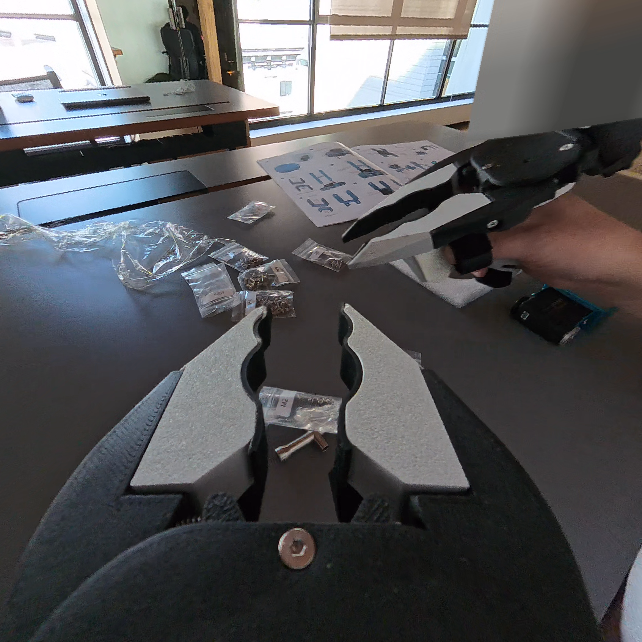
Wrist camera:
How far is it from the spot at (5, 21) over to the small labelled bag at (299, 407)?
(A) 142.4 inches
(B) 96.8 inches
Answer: A
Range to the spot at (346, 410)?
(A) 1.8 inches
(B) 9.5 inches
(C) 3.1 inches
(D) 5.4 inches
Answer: C
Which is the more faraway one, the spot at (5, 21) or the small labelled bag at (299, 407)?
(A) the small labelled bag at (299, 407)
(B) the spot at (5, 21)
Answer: B
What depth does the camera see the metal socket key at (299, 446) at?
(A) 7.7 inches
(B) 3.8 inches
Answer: A
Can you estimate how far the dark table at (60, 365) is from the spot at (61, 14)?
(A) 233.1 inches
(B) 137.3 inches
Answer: B
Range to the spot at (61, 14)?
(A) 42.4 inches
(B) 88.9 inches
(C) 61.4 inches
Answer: B
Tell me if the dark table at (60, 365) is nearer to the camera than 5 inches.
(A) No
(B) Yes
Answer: A
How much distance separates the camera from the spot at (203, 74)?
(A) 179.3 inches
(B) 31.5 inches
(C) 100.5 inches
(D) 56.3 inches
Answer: C
